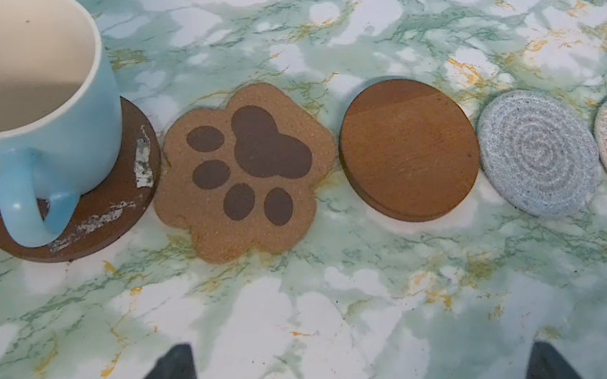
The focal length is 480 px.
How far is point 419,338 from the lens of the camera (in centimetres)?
33.2

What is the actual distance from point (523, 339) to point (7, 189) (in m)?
0.313

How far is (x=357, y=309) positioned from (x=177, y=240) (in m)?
0.126

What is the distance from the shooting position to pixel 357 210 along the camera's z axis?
35.9 cm

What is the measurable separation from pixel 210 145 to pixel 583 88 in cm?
33.5

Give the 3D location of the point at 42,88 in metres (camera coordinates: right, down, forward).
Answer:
(-0.156, -0.060, 0.306)

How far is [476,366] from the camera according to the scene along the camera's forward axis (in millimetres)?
329

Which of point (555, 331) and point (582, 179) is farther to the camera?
point (582, 179)

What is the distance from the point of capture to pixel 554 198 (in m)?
0.368

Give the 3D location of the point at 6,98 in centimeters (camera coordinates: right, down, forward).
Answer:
(-17.2, -5.3, 29.7)

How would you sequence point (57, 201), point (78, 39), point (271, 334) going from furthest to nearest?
point (271, 334) > point (57, 201) > point (78, 39)

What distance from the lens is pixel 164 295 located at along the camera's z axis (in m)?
0.330

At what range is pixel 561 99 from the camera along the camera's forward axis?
0.411 meters

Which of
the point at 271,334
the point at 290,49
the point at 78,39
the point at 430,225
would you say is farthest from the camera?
the point at 290,49

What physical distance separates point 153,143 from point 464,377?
0.254 meters

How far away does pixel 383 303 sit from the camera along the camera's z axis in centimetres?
33.8

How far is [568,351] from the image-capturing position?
337 millimetres

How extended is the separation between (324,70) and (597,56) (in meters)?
0.273

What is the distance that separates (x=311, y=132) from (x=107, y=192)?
14.4cm

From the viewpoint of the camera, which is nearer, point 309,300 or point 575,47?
point 309,300

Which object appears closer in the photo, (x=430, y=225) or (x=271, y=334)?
(x=271, y=334)

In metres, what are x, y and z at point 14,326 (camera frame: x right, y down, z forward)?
(-0.165, 0.070, 0.320)

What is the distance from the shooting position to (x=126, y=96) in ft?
1.233
